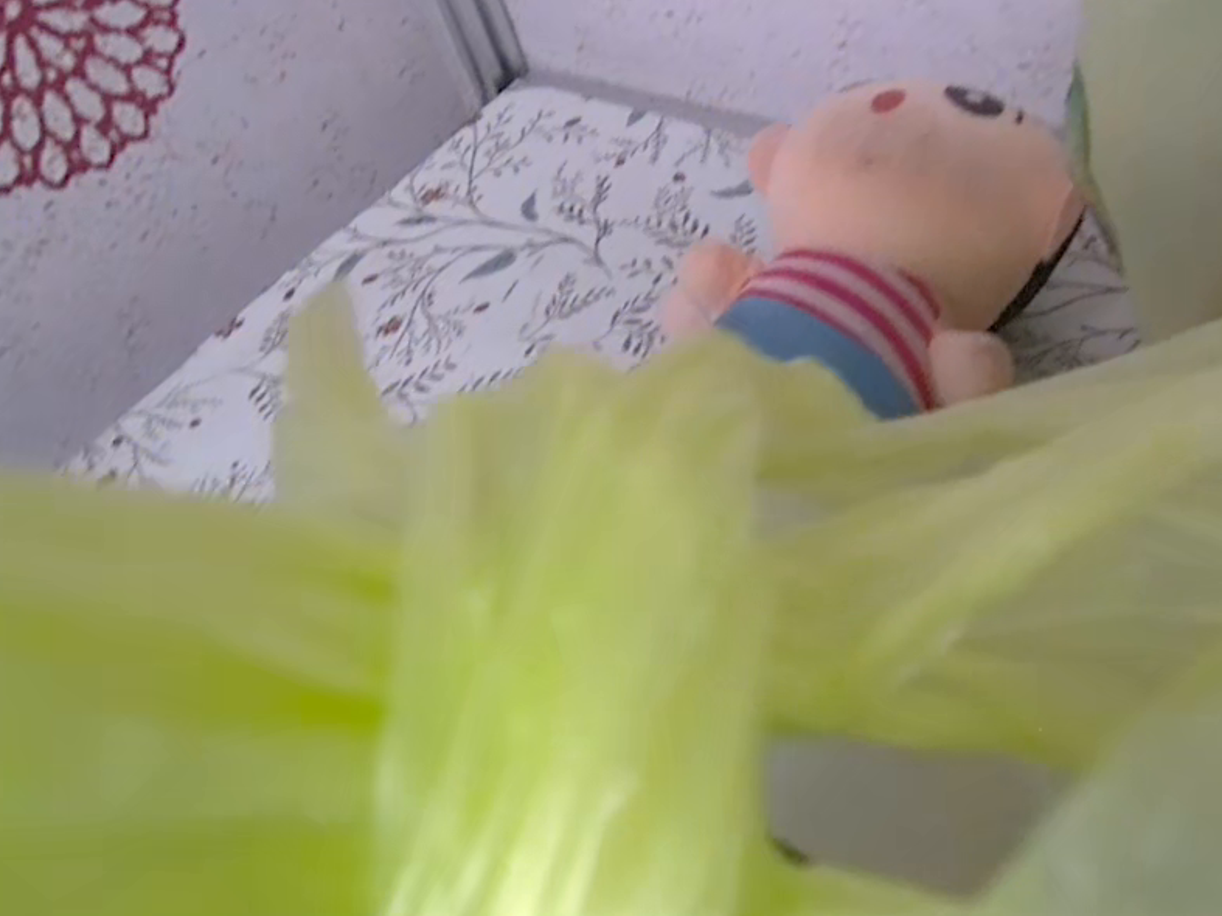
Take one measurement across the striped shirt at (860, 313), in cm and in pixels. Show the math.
Physical size ≈ 6.2 cm
Edge pixels: (769, 264), (929, 350)
Size in pixels = √((929 − 769)² + (350 − 264)²) = 182 px
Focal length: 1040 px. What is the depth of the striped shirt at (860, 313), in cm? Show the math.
Depth = focal length × physical size ÷ size in pixels = 1040 × 6.2 ÷ 182 = 35.4 cm
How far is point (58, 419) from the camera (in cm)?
59.9
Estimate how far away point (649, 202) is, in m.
0.56
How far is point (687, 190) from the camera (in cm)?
55.5
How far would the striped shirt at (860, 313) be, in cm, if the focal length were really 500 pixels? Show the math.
Depth = focal length × physical size ÷ size in pixels = 500 × 6.2 ÷ 182 = 17.0 cm
